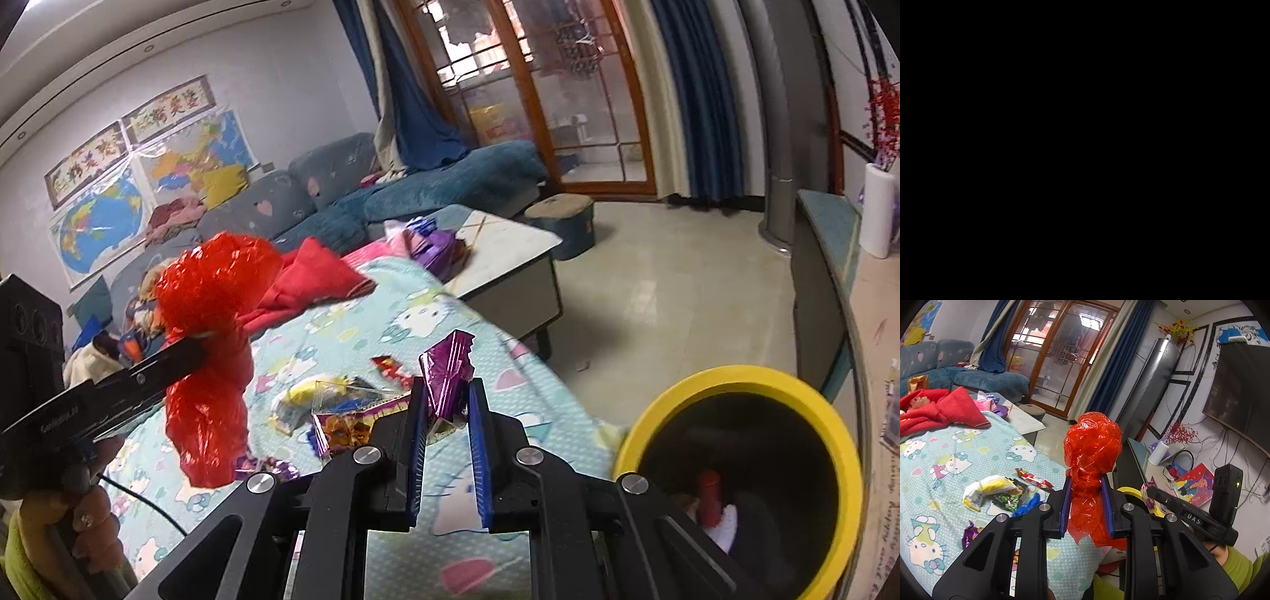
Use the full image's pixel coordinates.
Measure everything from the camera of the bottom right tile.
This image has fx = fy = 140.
The red wrapper at pixel (1033, 478) or the purple foil wrapper at pixel (1145, 496), farther from camera? The red wrapper
Compute the depth of the green snack packet at pixel (1007, 499) in camera coordinates. I need it in inches. 9.2 in
Compared with the surface at (1048, 543), is the surface at (1163, 461) farther from the camera? Yes
